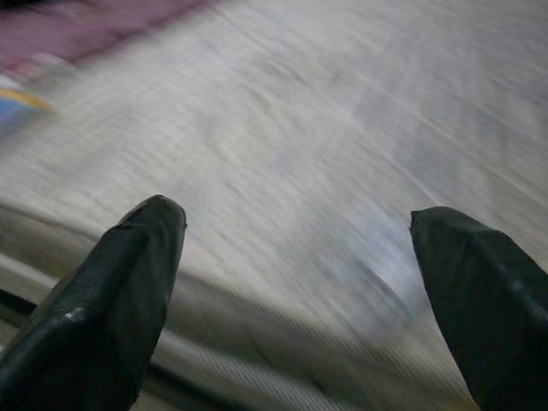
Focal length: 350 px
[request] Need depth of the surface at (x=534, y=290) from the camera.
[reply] 6.1 centimeters
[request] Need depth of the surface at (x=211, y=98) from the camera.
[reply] 53.8 centimeters
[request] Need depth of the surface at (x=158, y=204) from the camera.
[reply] 9.0 centimeters
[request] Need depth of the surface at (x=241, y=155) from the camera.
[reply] 41.8 centimeters
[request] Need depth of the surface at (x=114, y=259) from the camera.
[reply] 6.5 centimeters
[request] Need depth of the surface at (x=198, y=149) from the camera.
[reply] 43.3 centimeters
